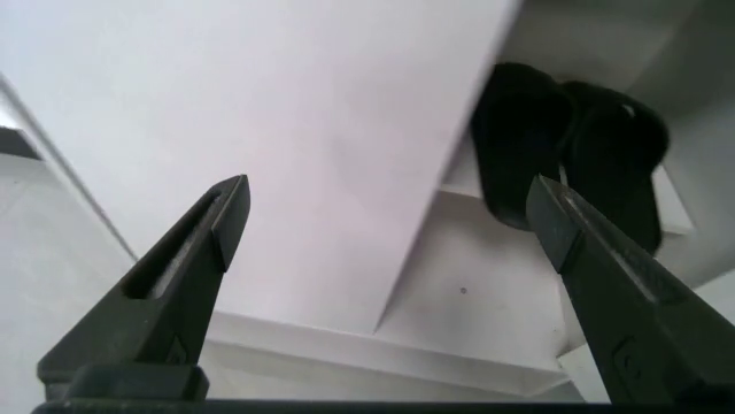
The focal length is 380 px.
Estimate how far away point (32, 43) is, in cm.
18.1
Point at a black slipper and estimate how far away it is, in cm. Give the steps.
Location: (521, 122)
Endpoints: (471, 133), (559, 156)
Apparent span = sqrt((559 - 471)^2 + (156 - 133)^2) = 91 px
Actual span ≈ 8.9 cm
Distance from the camera = focal length * actual span / apparent span = 380 * 8.9 / 91 = 37.2 cm
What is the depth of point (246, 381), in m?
0.580
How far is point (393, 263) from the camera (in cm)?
28.7
